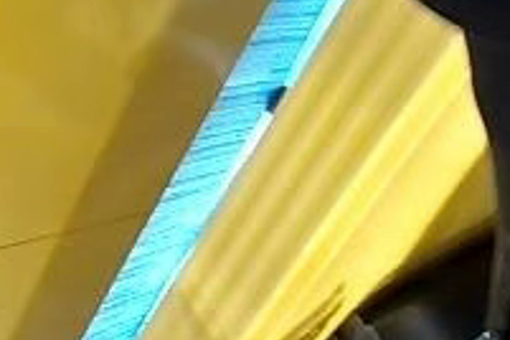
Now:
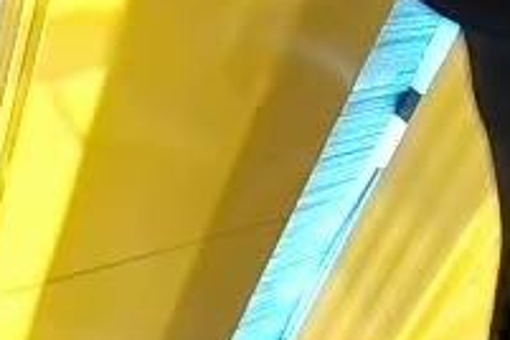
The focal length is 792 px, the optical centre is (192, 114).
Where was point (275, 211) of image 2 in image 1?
[132, 204]
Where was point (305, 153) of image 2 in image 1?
[174, 146]
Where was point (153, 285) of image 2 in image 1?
[3, 275]
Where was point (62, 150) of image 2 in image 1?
out of view
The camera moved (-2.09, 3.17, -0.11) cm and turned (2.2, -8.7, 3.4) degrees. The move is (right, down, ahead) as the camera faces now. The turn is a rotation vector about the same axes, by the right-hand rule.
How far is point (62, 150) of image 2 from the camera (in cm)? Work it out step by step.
Same point in image 1: out of view, so can't triangulate
Estimated depth ≈ 80.2 cm
